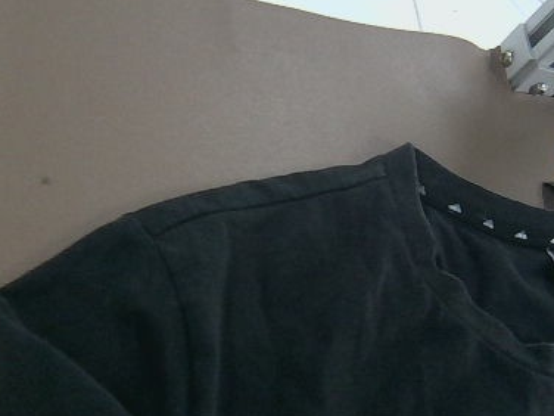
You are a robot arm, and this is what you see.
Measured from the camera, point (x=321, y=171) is three hundred eighteen millimetres away.
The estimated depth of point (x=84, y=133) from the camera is two hundred eighty-nine millimetres.
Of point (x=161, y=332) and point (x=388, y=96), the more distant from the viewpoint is point (x=388, y=96).
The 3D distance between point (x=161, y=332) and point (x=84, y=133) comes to ninety-two millimetres.
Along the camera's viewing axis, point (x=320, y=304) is two hundred eighty-four millimetres out.
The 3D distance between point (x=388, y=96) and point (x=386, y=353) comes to one hundred forty-four millimetres.
